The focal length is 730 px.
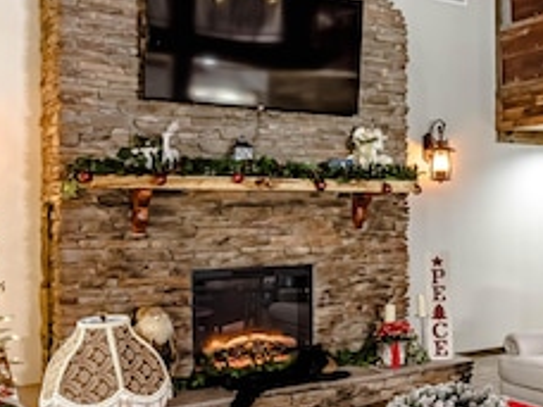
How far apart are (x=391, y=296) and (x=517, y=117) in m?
2.16

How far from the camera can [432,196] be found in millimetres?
6741

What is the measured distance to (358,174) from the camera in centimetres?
557

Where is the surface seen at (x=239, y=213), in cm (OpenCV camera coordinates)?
(-21, 7, 550)

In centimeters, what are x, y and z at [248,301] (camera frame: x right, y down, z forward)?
(-14, 74, 559)

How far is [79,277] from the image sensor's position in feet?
16.3

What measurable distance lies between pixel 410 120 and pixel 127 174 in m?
2.90

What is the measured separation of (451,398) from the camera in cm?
341

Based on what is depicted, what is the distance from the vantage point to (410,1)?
22.1ft

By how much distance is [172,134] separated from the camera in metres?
5.26

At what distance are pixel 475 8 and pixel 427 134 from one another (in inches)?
54.9

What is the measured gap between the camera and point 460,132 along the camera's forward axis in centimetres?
685

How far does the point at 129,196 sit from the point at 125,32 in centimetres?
111

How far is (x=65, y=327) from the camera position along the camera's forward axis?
16.3ft

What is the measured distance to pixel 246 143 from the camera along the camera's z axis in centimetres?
552

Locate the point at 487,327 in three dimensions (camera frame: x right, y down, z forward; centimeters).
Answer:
(216, 124, 706)

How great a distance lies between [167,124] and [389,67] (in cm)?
195

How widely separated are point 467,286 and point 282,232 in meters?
2.31
